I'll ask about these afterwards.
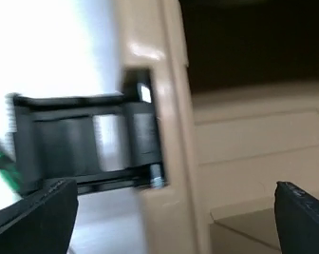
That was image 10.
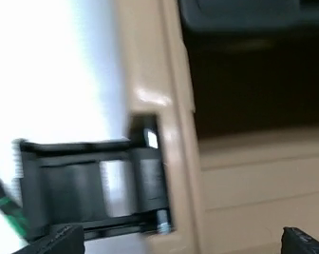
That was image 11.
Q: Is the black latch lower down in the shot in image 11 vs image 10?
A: Yes
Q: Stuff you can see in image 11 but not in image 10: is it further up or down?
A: Up
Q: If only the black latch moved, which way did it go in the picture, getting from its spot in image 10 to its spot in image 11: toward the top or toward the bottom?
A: Toward the bottom
